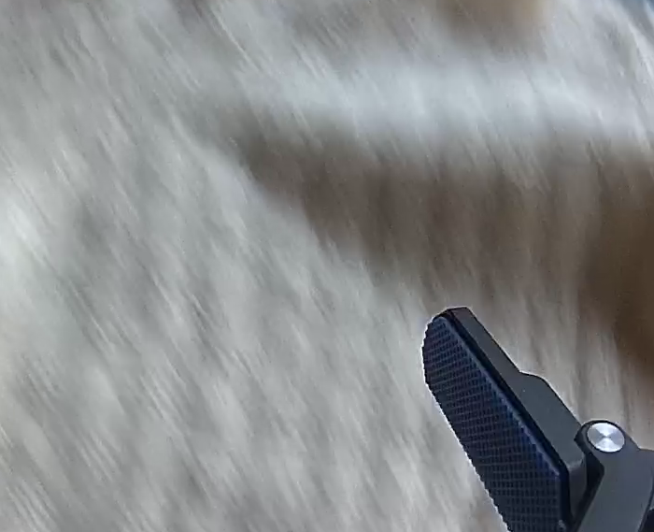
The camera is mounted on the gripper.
### What's the distance to the spot at pixel (136, 186) from the camera position? Tell me briefly.
I'd say 17.9 centimeters.

### how far away is the spot at pixel (262, 77) from the camera in this shot
Tell me briefly.
It's roughly 19.5 centimeters from the lens.

### Which of the spot at pixel (316, 386) or the spot at pixel (415, 70) is the shorter distance from the camera? Tell me briefly.
The spot at pixel (316, 386).

### Let me check the distance from the spot at pixel (415, 70) to the spot at pixel (316, 386). Tell me briefly.
Around 11.6 centimeters.

